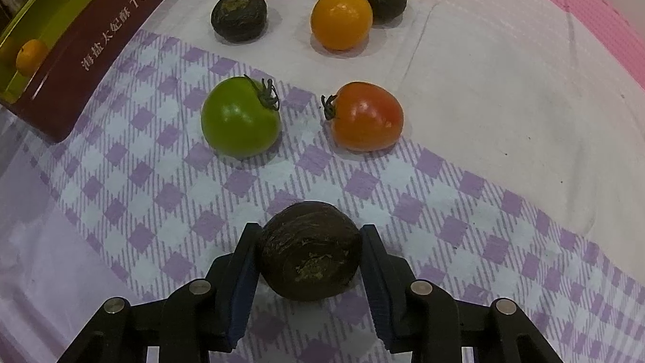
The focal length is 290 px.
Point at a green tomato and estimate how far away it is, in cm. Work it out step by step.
Pixel: (240, 111)
Endpoints: (236, 76), (244, 157)
Span in pixels = √((244 − 236)² + (157 − 76)²) = 81 px
Actual span ≈ 3.7 cm
Distance from the camera = focal length × actual span ÷ span in pixels = 290 × 3.7 ÷ 81 = 13.2 cm
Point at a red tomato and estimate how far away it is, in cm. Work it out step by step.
Pixel: (364, 115)
Endpoints: (331, 130), (398, 102)
Span in pixels = √((398 − 331)² + (130 − 102)²) = 73 px
Actual span ≈ 3.4 cm
Distance from the camera = focal length × actual span ÷ span in pixels = 290 × 3.4 ÷ 73 = 13.5 cm
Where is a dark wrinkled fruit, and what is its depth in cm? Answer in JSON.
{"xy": [308, 246], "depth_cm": 10.2}
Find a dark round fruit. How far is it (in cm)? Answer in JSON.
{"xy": [240, 14], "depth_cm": 16.2}
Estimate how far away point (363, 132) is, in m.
0.13
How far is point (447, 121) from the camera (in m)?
0.15
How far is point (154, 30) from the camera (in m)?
0.19
